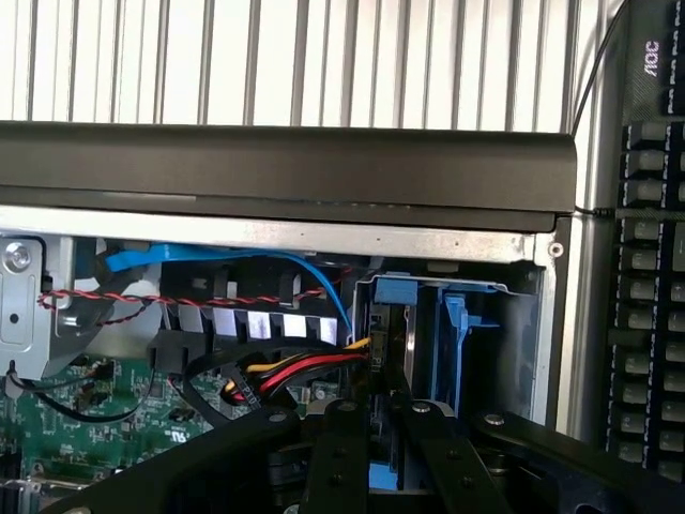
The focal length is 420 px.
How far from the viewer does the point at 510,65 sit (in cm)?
32.0

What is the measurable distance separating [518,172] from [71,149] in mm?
174

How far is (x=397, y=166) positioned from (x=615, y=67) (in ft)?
0.830

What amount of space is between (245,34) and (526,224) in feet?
0.996

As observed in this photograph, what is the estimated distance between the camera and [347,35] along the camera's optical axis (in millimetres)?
337

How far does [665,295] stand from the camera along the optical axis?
0.267 metres

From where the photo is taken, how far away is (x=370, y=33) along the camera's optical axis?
335mm

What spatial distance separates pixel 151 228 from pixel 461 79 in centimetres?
26.5

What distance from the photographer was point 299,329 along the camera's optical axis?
23.5 centimetres

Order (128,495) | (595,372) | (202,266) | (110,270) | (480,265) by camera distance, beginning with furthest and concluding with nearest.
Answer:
(595,372) → (202,266) → (110,270) → (480,265) → (128,495)

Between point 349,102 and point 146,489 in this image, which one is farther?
point 349,102

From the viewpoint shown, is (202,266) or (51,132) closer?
(51,132)

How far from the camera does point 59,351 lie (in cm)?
26.0

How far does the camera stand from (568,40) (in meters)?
0.313

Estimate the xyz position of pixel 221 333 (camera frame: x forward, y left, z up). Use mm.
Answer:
(243, 70, -42)

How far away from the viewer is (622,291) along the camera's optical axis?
0.906ft

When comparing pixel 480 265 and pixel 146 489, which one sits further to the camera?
pixel 480 265

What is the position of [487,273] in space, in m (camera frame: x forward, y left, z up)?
(0.165, -0.057, -0.005)

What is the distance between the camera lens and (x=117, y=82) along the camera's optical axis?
36.1 centimetres

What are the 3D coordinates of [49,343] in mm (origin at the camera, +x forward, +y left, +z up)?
(252, 177, -49)

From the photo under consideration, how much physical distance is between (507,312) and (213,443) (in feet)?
0.460

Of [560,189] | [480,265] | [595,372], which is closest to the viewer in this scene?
[560,189]

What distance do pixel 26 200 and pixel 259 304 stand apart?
0.114 m
